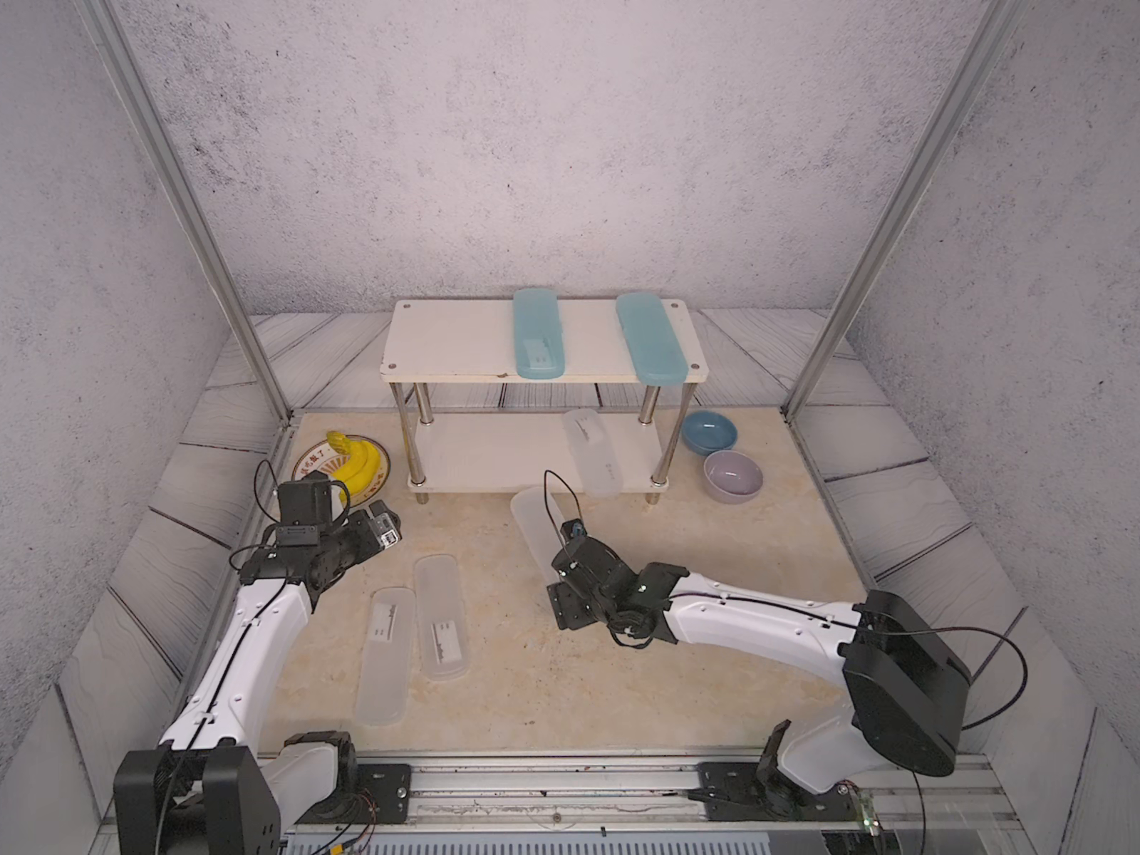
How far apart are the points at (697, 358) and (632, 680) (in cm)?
51.5
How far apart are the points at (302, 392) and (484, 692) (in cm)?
78.5
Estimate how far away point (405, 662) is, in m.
0.866
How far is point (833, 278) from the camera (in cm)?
102.5
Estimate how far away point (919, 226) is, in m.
0.889
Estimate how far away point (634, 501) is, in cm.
107.2
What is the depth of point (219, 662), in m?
0.473
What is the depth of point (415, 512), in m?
1.070
